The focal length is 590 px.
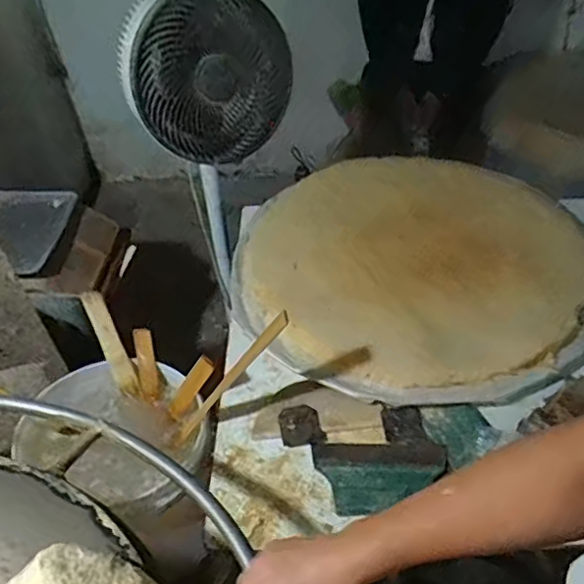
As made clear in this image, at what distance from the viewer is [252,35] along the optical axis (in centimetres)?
110.7

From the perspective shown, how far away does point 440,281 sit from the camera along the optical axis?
108.7 cm

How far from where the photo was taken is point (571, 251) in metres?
1.099

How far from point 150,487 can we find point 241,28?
0.784 metres

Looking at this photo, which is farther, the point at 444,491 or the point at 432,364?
the point at 432,364

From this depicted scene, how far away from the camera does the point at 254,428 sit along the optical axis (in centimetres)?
89.7

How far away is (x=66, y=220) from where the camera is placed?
1560 millimetres

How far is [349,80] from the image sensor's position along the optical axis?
225.4cm

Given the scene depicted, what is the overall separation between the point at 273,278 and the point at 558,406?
0.531 metres

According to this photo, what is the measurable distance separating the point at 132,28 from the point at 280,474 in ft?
2.484

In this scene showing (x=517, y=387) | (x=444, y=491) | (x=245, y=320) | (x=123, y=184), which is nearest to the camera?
(x=444, y=491)

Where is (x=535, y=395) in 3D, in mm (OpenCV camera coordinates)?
(392, 166, 908)

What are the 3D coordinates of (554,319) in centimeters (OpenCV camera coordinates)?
(46.0, 5.0, 100.7)

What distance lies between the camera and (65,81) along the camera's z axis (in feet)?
8.321

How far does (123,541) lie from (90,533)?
33 mm

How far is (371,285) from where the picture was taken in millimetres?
1075

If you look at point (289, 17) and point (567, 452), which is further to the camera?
point (289, 17)

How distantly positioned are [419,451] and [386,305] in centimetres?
29.3

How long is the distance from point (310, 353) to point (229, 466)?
23.7 centimetres

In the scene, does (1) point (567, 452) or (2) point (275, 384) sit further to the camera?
(2) point (275, 384)

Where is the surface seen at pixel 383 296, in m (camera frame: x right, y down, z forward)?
(0.166, 0.012, 1.061)

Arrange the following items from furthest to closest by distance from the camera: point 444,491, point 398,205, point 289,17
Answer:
1. point 289,17
2. point 398,205
3. point 444,491

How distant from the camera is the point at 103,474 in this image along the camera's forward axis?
0.895 m
